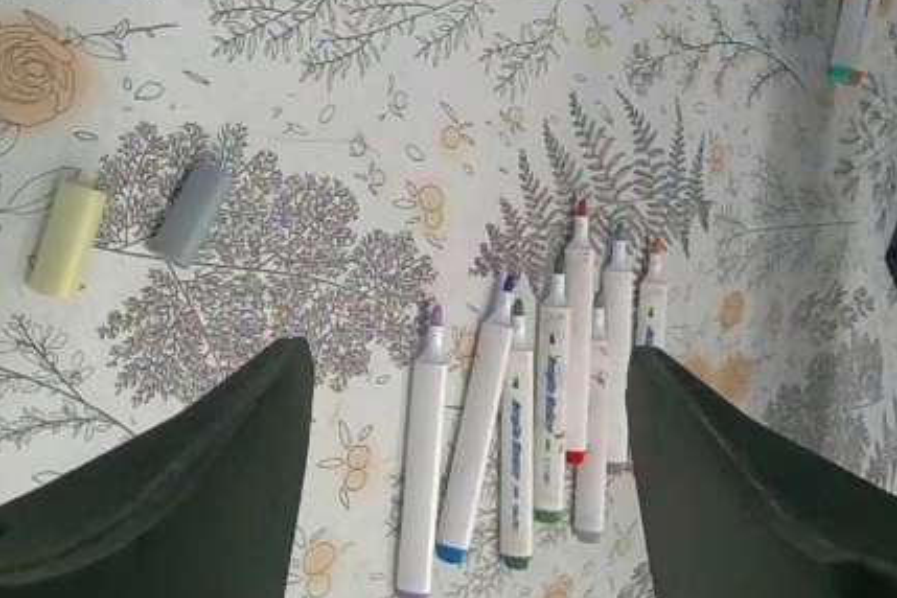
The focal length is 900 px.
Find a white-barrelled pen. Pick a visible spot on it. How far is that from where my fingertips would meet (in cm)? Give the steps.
Where the fingertips would meet: pixel (474, 361), depth ≈ 14.9 cm
White-barrelled pen: pixel (479, 410), depth ≈ 34.4 cm
Forward = object depth - fingertip depth = 34.4 - 14.9 = 19.5 cm
Right of the fingertips ≈ -0.1 cm
Down from the fingertips ≈ 4.3 cm
Total distance = √(forward² + right² + down²) = √(19.5² + (-0.1)² + 4.3²) = 20.0 cm
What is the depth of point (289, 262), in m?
0.292
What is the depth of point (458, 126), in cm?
33.4
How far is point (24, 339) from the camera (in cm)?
23.9
